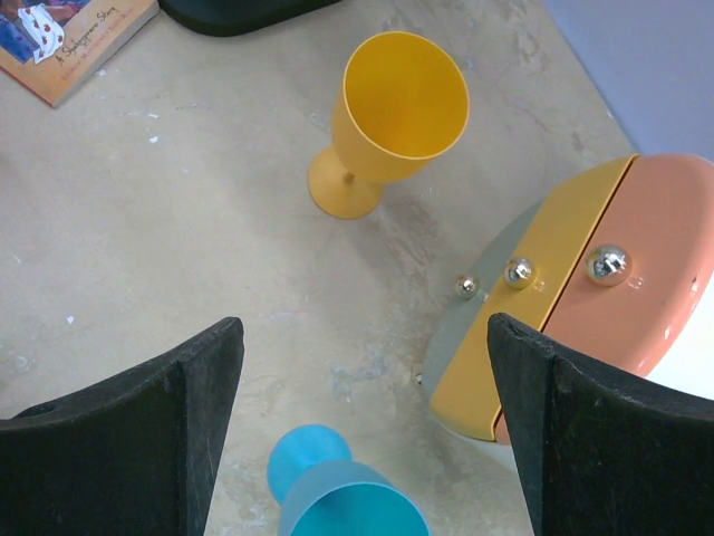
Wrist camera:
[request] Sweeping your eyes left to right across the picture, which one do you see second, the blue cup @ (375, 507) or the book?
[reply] the blue cup
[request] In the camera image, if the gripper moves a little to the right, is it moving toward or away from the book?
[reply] away from
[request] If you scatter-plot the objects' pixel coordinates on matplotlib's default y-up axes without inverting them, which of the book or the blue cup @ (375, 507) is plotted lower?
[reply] the book
